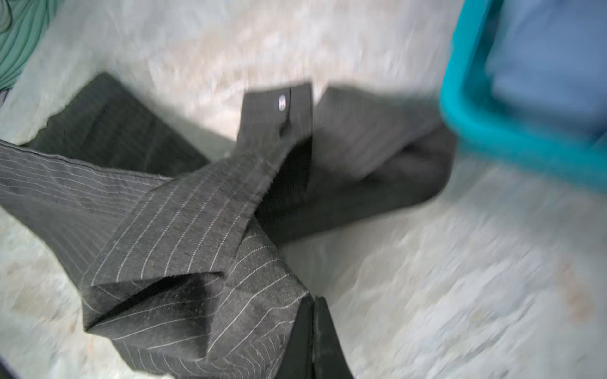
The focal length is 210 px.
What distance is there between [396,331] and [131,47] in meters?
0.608

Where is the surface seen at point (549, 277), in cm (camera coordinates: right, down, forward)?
(23.5, 8.4, 20.8)

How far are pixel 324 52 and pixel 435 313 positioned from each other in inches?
13.34

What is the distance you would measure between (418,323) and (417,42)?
1.060 feet

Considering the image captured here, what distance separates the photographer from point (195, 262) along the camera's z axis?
16.0 centimetres

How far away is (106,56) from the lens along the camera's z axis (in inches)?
16.27

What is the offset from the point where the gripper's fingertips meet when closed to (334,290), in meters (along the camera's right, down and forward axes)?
(0.030, 0.061, 0.151)

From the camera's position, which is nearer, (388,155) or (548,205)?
(388,155)

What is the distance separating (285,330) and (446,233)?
190 mm

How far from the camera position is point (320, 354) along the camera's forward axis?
6.3cm

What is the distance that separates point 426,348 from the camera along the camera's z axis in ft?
0.713

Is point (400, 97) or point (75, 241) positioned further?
point (75, 241)

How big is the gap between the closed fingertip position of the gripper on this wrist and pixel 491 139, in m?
0.161

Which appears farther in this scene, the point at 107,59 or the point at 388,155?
the point at 107,59

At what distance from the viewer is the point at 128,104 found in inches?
14.62

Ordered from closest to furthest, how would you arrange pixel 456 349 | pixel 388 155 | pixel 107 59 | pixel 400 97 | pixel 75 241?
pixel 388 155 → pixel 456 349 → pixel 400 97 → pixel 75 241 → pixel 107 59

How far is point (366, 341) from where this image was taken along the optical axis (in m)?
0.229

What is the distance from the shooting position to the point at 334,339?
6.9 cm

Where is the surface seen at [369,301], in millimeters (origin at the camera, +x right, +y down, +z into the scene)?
(66, 119, 236)

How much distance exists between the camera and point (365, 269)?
243 millimetres

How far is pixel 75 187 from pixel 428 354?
0.425m

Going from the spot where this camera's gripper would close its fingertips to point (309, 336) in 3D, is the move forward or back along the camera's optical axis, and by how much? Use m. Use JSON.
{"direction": "back", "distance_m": 0.024}

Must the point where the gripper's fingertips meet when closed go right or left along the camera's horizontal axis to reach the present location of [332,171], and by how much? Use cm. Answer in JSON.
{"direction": "right", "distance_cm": 2.4}

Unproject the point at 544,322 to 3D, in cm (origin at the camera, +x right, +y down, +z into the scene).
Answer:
(22.4, 12.2, 20.2)

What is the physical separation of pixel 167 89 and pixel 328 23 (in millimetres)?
284

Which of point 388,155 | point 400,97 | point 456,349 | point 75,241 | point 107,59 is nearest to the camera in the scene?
point 388,155

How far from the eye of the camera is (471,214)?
0.232 metres
